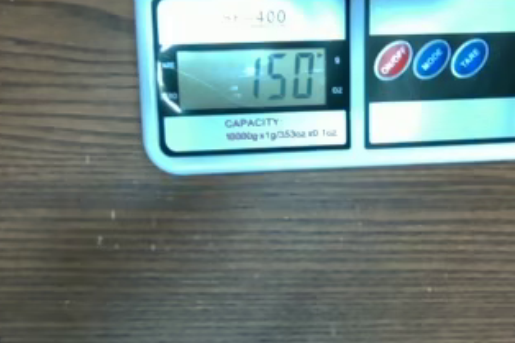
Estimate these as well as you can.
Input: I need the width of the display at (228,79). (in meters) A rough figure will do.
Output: 0.02 meters
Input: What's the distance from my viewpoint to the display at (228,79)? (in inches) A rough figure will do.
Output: 7 inches
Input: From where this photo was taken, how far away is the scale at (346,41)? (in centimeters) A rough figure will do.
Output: 19 centimeters
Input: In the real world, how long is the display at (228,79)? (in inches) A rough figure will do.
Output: 2 inches
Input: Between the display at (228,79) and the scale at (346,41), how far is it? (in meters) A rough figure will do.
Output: 0.04 meters
